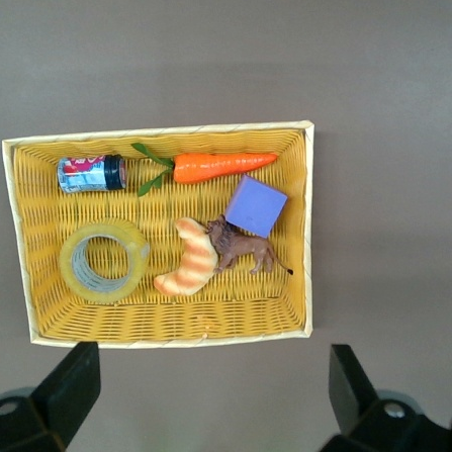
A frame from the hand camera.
### Sweeping your eyes across this photo in one direction, from which side, left or right, should you start so that the orange carrot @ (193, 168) is seen before the tape?
Right.

### Suppose a calibration error shifted a marker from the orange carrot to the tape. In which direction is the shift, right or left?
Left.

